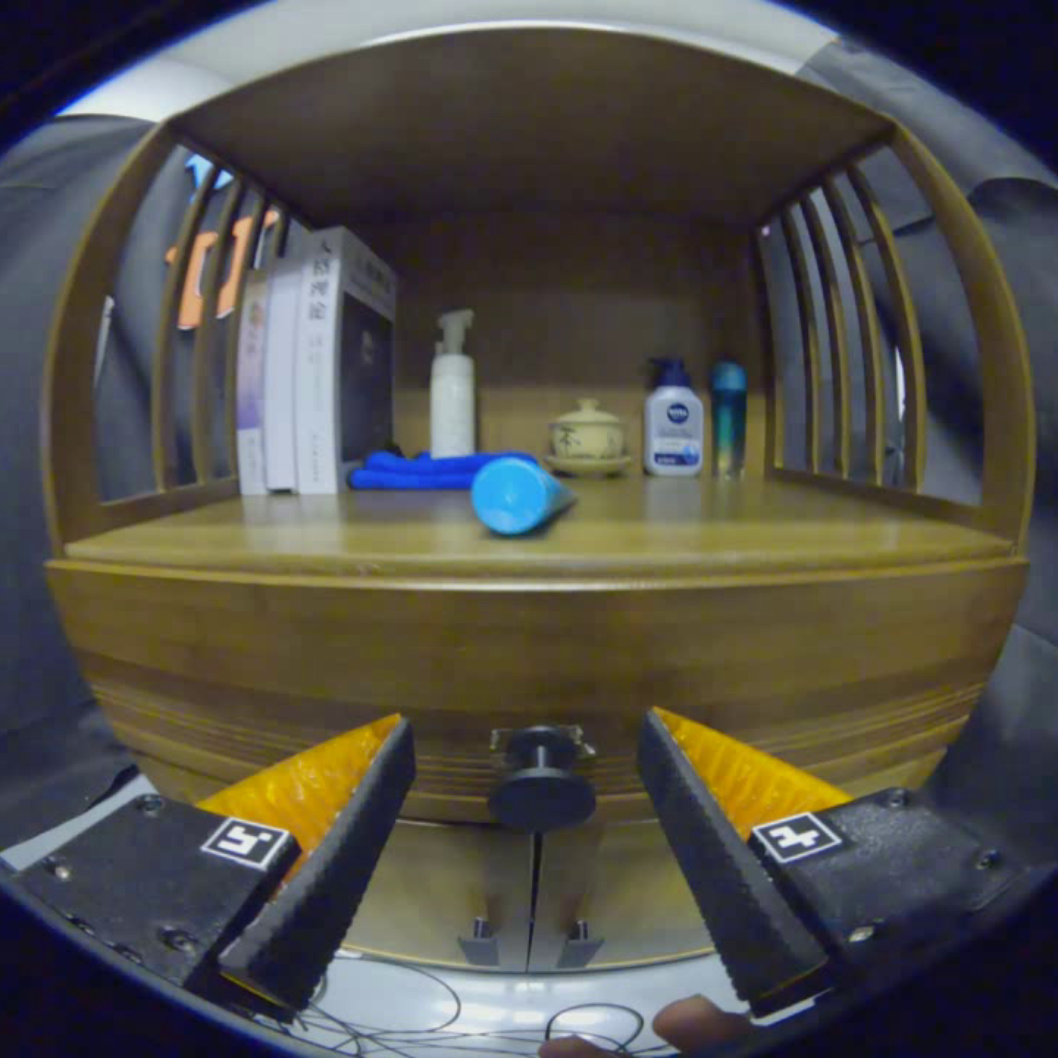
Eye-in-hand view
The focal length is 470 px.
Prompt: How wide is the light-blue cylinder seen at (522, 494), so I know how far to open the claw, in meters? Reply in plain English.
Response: The width of the light-blue cylinder seen at (522, 494) is 0.034 meters.

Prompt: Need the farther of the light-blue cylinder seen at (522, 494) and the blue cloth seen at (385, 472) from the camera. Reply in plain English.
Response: Between the light-blue cylinder seen at (522, 494) and the blue cloth seen at (385, 472), the greater distance from the camera belongs to the blue cloth.

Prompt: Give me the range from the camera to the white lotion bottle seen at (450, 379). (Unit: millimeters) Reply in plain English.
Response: From the lens, the white lotion bottle seen at (450, 379) is about 442 millimeters away.

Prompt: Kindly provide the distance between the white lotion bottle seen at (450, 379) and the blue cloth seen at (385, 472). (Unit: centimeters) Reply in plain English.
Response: The segment joining the white lotion bottle seen at (450, 379) and the blue cloth seen at (385, 472) has a length of 14.3 centimeters.

